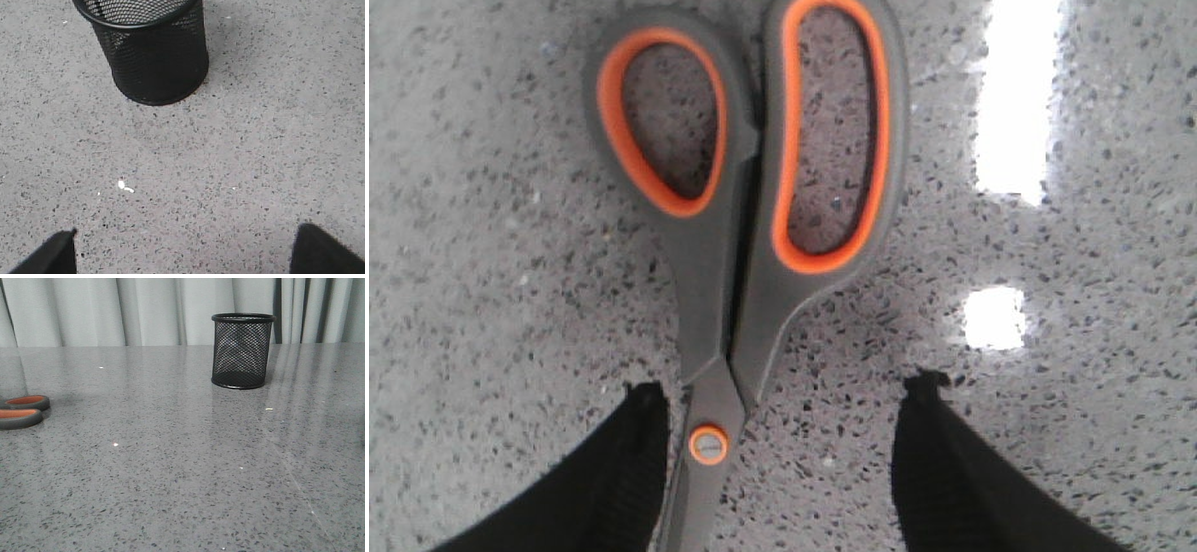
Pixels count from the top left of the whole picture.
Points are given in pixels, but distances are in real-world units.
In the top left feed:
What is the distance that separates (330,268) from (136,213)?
221 mm

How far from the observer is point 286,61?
0.342 meters

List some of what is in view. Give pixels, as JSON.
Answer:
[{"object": "bucket", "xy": [140, 21]}]

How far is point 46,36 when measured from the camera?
0.383 m

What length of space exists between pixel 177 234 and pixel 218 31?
18.0 centimetres

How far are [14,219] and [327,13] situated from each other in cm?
30.2

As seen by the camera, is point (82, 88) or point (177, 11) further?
point (82, 88)

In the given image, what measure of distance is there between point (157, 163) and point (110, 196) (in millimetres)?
42

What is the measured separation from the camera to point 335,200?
0.286 m

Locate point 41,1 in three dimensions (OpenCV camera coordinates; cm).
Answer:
(-13.4, -12.9, 40.4)

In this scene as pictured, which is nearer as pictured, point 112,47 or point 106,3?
point 112,47

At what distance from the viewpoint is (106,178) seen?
31.3cm

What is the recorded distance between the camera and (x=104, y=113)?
1.114 ft

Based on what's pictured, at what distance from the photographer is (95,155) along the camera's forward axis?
0.322 meters

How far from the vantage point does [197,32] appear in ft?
0.966

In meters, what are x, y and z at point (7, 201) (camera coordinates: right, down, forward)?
(-0.130, 0.048, 0.313)

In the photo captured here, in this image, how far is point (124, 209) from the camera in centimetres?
30.0

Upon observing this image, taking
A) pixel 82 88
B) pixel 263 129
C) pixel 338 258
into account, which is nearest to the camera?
pixel 338 258
